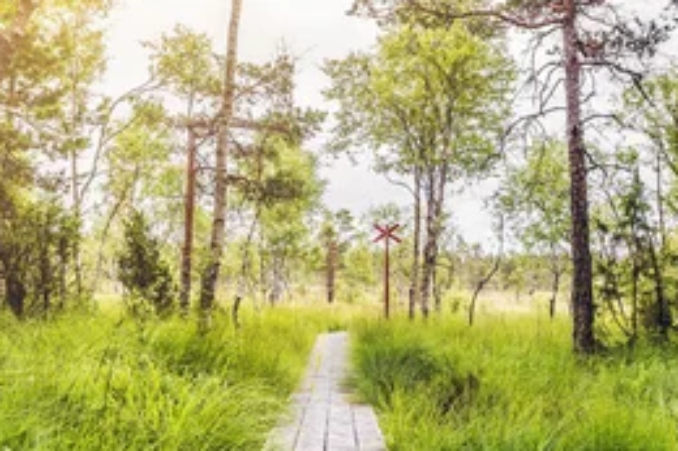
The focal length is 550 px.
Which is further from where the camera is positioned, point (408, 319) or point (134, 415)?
point (408, 319)

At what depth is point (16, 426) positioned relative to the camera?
2796 mm

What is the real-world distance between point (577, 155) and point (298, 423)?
6.91 m

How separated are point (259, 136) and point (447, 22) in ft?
19.6

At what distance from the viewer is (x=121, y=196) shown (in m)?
25.6

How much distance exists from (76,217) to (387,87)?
10735 millimetres

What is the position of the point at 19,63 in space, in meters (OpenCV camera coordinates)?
(-6.35, -3.16, 11.57)

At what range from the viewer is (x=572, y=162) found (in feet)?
31.3

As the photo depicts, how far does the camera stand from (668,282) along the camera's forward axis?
10.2m

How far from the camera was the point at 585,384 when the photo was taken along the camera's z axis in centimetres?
635

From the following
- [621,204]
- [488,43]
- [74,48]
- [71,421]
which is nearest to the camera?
[71,421]

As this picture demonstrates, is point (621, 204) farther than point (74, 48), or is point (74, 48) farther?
point (74, 48)

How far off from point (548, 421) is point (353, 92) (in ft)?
61.9

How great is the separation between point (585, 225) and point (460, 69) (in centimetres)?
944

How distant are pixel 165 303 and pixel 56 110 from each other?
6.34 metres

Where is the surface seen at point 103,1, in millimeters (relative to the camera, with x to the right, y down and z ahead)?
(-5265, -4977, 13048)

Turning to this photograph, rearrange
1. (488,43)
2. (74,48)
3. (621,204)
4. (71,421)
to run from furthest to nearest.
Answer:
(488,43) > (74,48) > (621,204) > (71,421)

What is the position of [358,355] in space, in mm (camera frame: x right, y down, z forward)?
(410, 2492, 10068)

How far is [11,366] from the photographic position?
4.30m

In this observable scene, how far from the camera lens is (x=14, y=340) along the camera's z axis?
6.01 metres

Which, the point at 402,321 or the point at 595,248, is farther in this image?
the point at 402,321

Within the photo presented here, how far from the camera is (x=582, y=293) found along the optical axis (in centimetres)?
920

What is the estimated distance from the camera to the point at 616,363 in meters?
8.18
